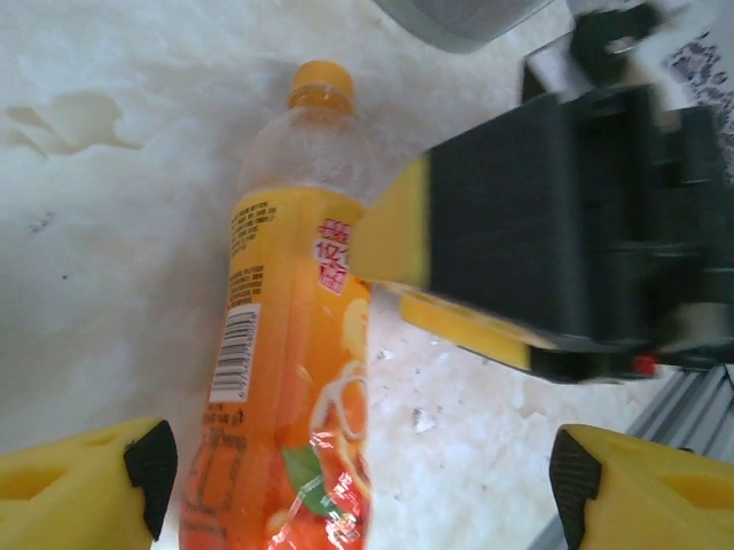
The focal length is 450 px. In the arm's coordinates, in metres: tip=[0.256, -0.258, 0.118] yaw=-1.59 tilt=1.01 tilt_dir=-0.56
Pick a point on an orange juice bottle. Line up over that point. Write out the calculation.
Orange juice bottle: pixel (293, 378)
Where the gripper would land: (250, 443)
Offset right in the picture ~ 0.011 m
Offset up in the picture ~ 0.019 m
Picture right, in the arm's axes = (cos(yaw), sin(yaw)) = (cos(-1.59), sin(-1.59)) = (-0.019, -1.000)
Picture up, in the arm's axes = (-sin(yaw), cos(yaw)) = (1.000, -0.019)
Move = offset right * picture right + offset up * picture up = 0.011 * (-0.019, -1.000) + 0.019 * (1.000, -0.019) = (0.019, -0.011) m
Target = tip + move = (0.256, -0.258) + (0.019, -0.011) = (0.275, -0.269) m
Distance to move = sqrt(0.019**2 + (-0.011)**2) = 0.022 m
Lined up before the move (within 0.02 m)? 0.022 >= 0.02, so no
